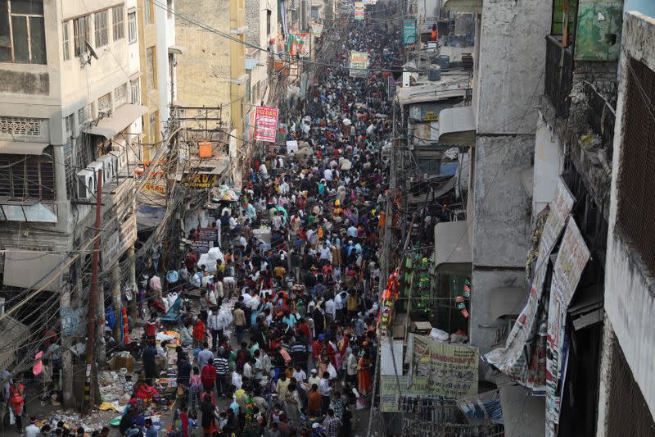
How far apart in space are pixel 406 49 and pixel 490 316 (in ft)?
136

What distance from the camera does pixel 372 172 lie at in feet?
113

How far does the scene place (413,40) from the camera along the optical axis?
179 feet

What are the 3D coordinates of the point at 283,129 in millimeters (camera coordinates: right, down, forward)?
(-1948, -3932, 43094)

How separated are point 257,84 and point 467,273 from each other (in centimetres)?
2767

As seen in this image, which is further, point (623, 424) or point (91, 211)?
point (91, 211)

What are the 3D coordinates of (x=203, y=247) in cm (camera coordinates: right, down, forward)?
(-310, 72, 2425)

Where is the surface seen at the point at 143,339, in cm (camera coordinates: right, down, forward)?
(-372, 245, 1961)

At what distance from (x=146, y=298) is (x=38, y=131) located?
5.51 metres

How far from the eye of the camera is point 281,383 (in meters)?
16.1

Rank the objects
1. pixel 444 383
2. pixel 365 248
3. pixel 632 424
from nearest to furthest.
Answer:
pixel 632 424
pixel 444 383
pixel 365 248

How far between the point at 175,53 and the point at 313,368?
16363mm

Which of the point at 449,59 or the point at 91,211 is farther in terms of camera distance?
the point at 449,59

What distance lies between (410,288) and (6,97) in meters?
8.09

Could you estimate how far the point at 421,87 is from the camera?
29.2 metres

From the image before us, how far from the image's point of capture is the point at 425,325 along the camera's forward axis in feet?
53.1

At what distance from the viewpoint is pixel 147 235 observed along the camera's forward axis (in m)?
24.0

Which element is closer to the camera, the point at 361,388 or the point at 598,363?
the point at 598,363

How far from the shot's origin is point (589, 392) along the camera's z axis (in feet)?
29.6

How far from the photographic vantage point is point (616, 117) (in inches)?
290

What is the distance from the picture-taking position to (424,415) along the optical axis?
1405 centimetres

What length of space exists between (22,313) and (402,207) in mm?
9443

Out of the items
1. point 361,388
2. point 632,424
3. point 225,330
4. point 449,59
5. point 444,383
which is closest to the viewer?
point 632,424
